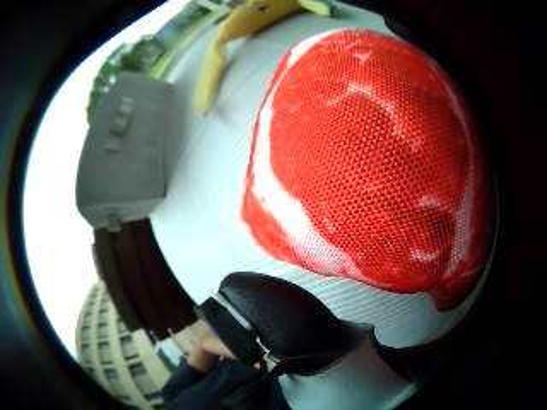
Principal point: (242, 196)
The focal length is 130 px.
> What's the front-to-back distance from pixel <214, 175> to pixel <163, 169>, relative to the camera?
8.5 cm.
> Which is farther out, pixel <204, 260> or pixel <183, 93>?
Pixel <183, 93>.
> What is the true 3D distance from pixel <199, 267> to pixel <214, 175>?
11.4 cm.
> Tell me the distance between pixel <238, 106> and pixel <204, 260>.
15.7 cm.
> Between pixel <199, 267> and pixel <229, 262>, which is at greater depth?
Pixel <199, 267>.
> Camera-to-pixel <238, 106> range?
9.8 cm.
